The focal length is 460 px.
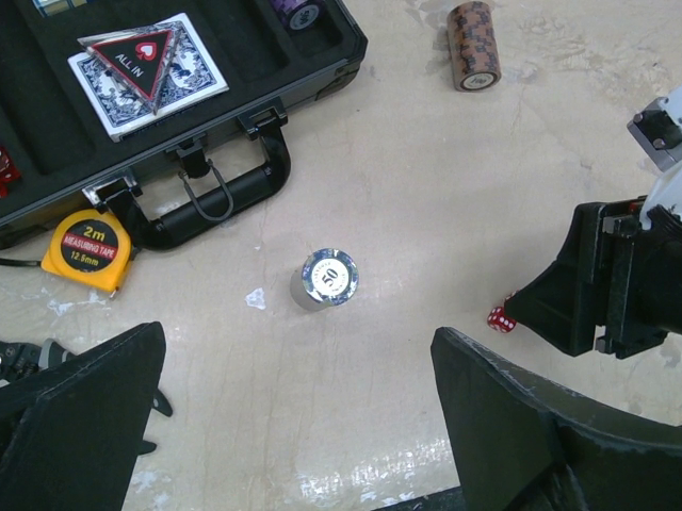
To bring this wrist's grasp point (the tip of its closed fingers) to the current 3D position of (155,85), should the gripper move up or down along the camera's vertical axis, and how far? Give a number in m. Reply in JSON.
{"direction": "up", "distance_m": 0.143}

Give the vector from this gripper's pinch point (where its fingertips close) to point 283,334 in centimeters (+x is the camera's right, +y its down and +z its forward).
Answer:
(-3.2, 3.9, 22.1)

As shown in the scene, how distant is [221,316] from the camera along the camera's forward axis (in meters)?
0.360

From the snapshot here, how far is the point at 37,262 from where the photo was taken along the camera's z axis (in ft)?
1.084

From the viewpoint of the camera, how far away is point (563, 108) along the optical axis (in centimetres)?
46.6

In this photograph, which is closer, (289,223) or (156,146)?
(156,146)

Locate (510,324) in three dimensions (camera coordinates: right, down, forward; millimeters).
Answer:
(144, 58, 395)

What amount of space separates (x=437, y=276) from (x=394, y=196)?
0.261 ft

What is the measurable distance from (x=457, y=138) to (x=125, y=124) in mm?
287

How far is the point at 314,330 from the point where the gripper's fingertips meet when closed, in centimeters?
23.0

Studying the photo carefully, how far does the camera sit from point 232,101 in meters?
0.336

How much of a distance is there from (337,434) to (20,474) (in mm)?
314

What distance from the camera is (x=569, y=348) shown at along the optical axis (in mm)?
315

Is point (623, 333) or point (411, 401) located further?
point (411, 401)

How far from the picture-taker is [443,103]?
43.7 centimetres

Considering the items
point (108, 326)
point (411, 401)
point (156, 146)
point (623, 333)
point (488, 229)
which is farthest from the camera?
point (488, 229)

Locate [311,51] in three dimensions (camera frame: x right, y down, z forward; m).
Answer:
(-0.025, -0.170, 0.381)

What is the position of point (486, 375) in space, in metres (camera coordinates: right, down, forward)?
(0.032, 0.026, 0.102)

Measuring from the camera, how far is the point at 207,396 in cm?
34.8

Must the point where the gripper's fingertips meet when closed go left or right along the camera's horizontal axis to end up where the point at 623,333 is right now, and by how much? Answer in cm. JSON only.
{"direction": "right", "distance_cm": 18.7}

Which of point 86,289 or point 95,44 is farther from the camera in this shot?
point 86,289

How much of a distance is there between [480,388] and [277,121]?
11.46 inches

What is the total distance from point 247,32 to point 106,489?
0.357 metres

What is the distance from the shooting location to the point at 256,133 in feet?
1.142

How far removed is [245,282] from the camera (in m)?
0.369

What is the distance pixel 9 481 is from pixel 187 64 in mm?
315

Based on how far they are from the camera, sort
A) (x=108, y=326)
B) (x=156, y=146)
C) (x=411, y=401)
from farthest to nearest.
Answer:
(x=411, y=401) → (x=108, y=326) → (x=156, y=146)
